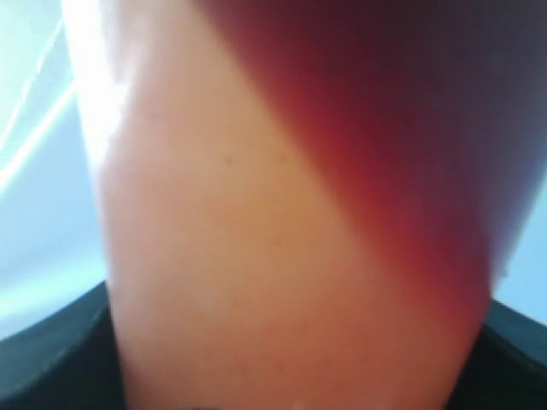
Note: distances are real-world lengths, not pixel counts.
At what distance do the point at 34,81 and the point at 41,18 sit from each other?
6.6cm

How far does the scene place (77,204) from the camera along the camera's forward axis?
1.280 ft

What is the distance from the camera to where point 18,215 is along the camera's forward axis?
16.33 inches

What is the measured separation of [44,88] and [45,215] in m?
0.13

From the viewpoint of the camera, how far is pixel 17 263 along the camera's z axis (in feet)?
1.35

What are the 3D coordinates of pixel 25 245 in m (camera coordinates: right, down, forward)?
(-0.238, 0.057, 0.409)

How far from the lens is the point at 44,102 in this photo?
1.379 feet

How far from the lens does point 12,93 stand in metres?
0.44

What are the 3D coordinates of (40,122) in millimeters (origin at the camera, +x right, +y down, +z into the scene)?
(-228, -63, 418)

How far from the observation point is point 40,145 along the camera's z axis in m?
0.41

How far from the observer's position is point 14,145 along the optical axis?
429mm

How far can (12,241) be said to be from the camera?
0.41 meters

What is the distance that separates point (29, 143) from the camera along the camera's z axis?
0.42 metres

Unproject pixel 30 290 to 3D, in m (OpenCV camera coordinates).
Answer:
(-0.226, 0.098, 0.397)
